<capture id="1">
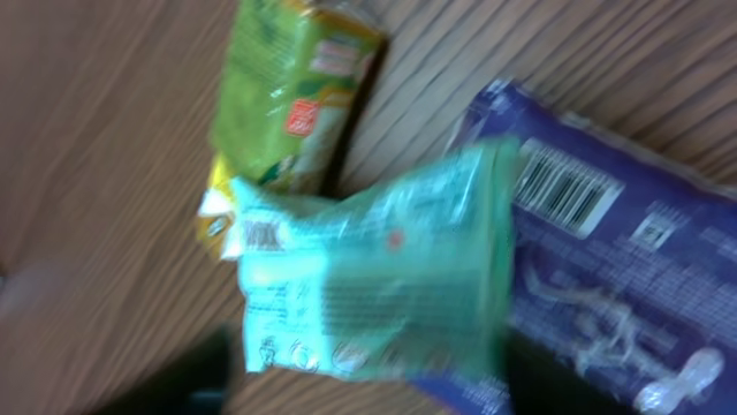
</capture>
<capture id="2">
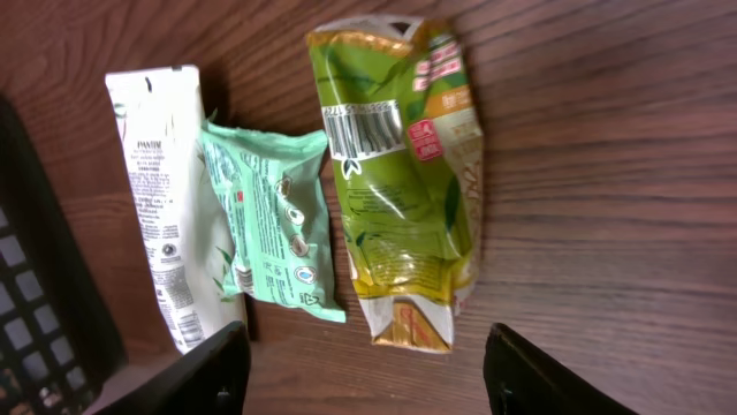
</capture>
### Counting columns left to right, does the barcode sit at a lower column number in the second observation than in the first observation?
Yes.

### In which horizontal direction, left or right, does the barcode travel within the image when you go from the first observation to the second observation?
Left.

